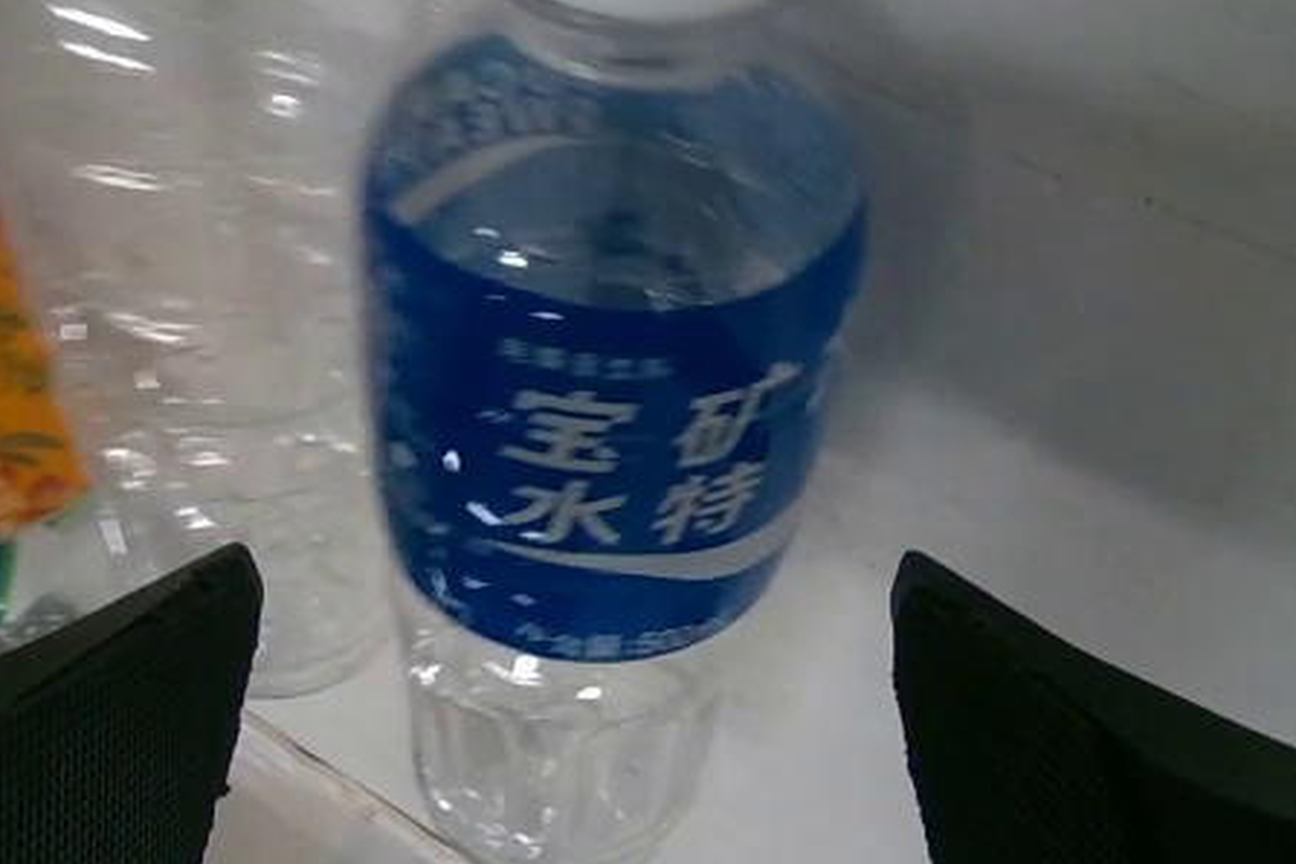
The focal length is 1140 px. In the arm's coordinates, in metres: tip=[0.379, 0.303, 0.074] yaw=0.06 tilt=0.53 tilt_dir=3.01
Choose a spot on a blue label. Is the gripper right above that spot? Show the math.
Blue label: at (592, 471)
Going straight down, the gripper lands at: (573, 572)
Gap right in the image ≈ 0.004 m
Gap up in the image ≈ 0.024 m
Image right, in the arm's axes = (cos(yaw), sin(yaw)) = (cos(0.06), sin(0.06)) = (0.998, 0.060)
Image up, in the arm's axes = (-sin(yaw), cos(yaw)) = (-0.060, 0.998)
Move = gap right × image right + gap up × image up = 0.004 × (0.998, 0.060) + 0.024 × (-0.060, 0.998) = (0.003, 0.024) m
Goal = tip + move = (0.379, 0.303) + (0.003, 0.024) = (0.382, 0.327) m
Distance to move = √(0.003² + 0.024²) = 0.024 m
Lined up (within 0.02 m)? 0.024 ≥ 0.02, so no
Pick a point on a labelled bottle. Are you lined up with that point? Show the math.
Labelled bottle: at (616, 198)
Going straight down, the gripper lands at: (573, 572)
Gap right in the image ≈ 0.001 m
Gap up in the image ≈ 0.052 m
Image right, in the arm's axes = (cos(yaw), sin(yaw)) = (cos(0.06), sin(0.06)) = (0.998, 0.060)
Image up, in the arm's axes = (-sin(yaw), cos(yaw)) = (-0.060, 0.998)
Move = gap right × image right + gap up × image up = 0.001 × (0.998, 0.060) + 0.052 × (-0.060, 0.998) = (-0.002, 0.052) m
Goal = tip + move = (0.379, 0.303) + (-0.002, 0.052) = (0.377, 0.355) m
Distance to move = √((-0.002)² + 0.052²) = 0.052 m
Lined up (within 0.02 m)? 0.052 ≥ 0.02, so no
